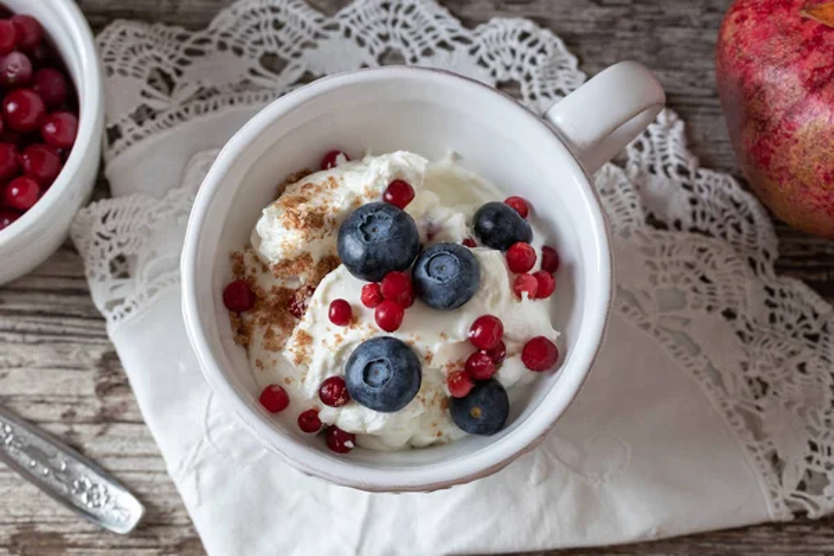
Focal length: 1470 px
### Where along the depth axis is the white ceramic mug at x=428, y=134, counting from the camera in centimeters?
36.5

### Where along the depth axis is the mug rim at x=348, y=467, counting from the camera in centimeters?
32.4

### Where along the depth axis is the mug handle at x=608, y=113, counting from the camera in centimeters?
33.4

### Where along the depth axis is the blueberry at x=377, y=241, counting from the camera in centimeters?
32.4

### Where along the depth axis is the point at x=323, y=54, counting from the camera in centimeters?
40.5

### Where along the depth axis is the point at x=34, y=362, counting from the camera in centimeters?
38.7

### Would you say the point at x=88, y=353 sits under 90 centimeters away from the camera?
Yes

### How far from the camera would you say the point at x=580, y=236 is in centimeters?
34.4

